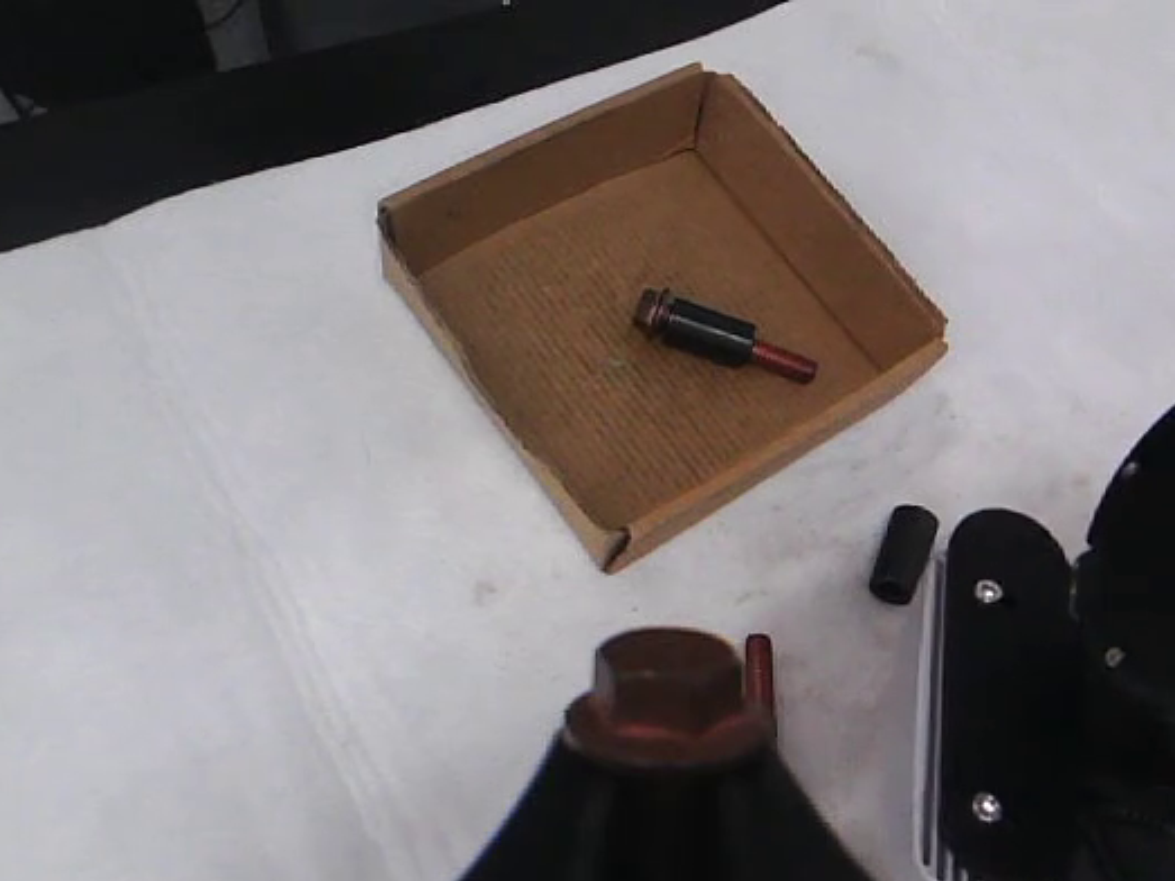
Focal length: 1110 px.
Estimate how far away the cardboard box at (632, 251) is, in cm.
42.2
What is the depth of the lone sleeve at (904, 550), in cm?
42.0
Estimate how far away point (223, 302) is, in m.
0.411
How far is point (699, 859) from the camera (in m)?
0.101
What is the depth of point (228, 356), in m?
0.402
